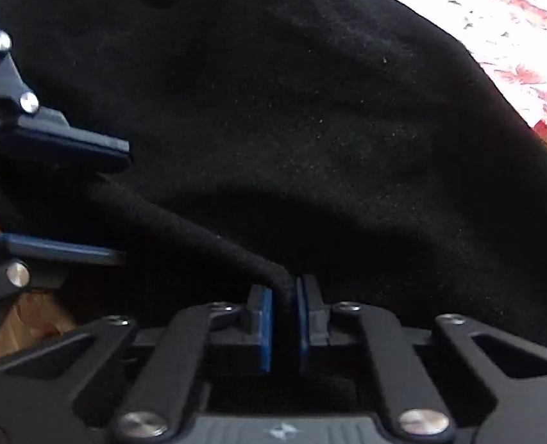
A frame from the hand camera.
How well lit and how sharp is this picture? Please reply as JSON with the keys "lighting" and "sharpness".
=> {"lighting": "dark over most of the frame, with a bright patch at the top right", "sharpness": "somewhat soft"}
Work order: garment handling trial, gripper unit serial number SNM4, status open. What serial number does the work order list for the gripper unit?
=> The work order lists the gripper unit's serial number as SNM4.
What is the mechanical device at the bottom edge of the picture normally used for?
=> It is normally used for grasping and holding objects.
how far away is the pants @ (321, 126) from the camera in this shot
Report lengths in centimetres. Number only.
=> 19.7
Please compute the straight-line distance between the pants @ (321, 126) and the point at (454, 205). Report lengths in centimetres. Number only.
=> 6.4
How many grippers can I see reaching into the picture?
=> Two grippers.
Find the real distance, not the image one, between the point at (425, 59) and the point at (82, 47). Report lengths in centimetres. Number only.
=> 18.5
